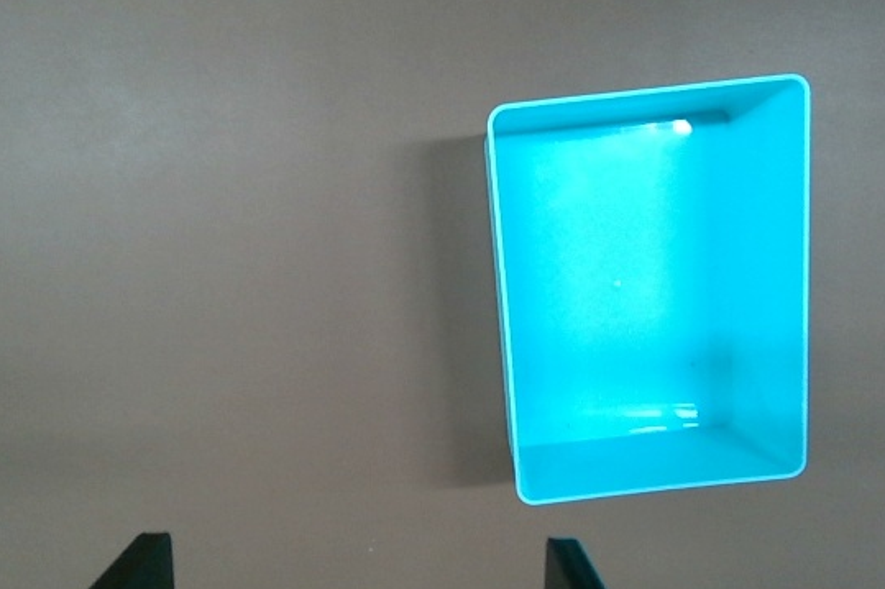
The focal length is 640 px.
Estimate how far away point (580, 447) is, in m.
0.616
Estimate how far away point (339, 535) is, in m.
0.645
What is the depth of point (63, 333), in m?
0.607
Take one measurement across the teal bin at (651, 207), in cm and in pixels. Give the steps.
True size ≈ 32.6 cm
Edges: (645, 91), (677, 488)
Apparent size = sqrt((677 - 645)^2 + (488 - 91)^2) = 398 px
